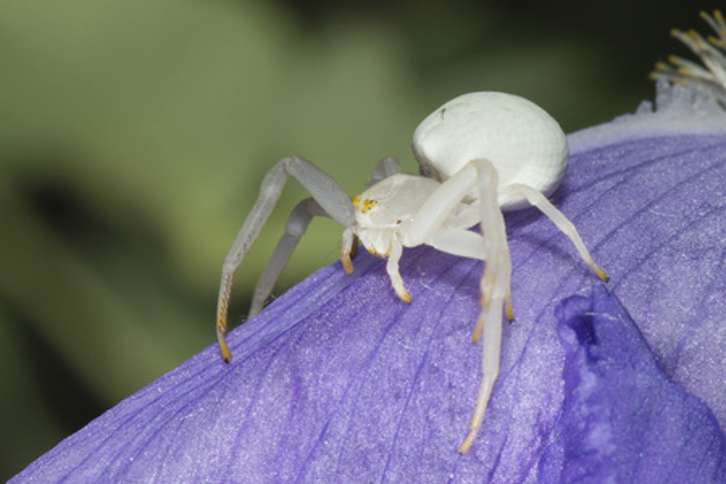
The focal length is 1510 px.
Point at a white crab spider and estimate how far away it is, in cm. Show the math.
Location: (429, 208)
Edge pixels: (223, 273), (565, 166)
Size in pixels = sqrt((565 - 223)**2 + (273 - 166)**2) = 358 px
Physical size ~ 1.4 cm
Distance from the camera = focal length * physical size / size in pixels = 1510 * 1.4 / 358 = 5.9 cm
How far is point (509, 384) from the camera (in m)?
0.054
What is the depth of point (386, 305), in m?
0.058
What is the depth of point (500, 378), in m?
0.054
